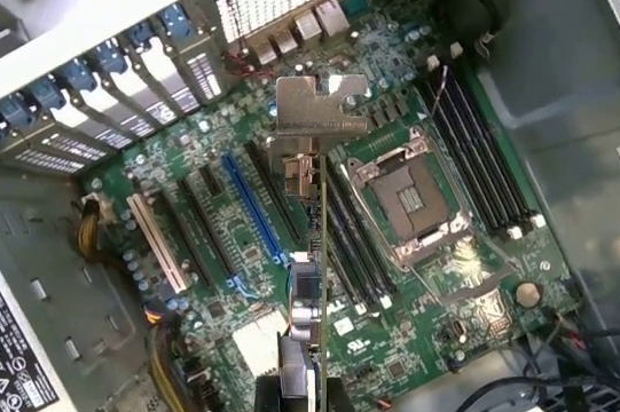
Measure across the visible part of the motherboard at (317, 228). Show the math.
True span ~ 30.4 cm
Opposite edges: (167, 307), (503, 132)
Span in pixels = sqrt((503 - 167)**2 + (307 - 132)**2) = 379 px
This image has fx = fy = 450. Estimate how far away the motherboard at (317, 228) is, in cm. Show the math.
Depth = focal length * true span / span in pixels = 450 * 30.4 / 379 = 36.1 cm
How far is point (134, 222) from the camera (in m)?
0.362
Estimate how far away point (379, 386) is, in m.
0.374
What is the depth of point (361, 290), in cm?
36.3
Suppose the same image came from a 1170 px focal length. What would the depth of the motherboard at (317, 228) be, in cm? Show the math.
Depth = focal length * true span / span in pixels = 1170 * 30.4 / 379 = 93.8 cm
